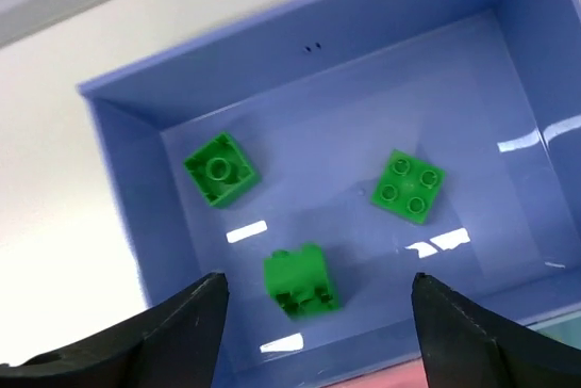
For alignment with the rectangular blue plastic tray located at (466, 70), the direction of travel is right.
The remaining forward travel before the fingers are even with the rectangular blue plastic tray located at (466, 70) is 14.6 cm.
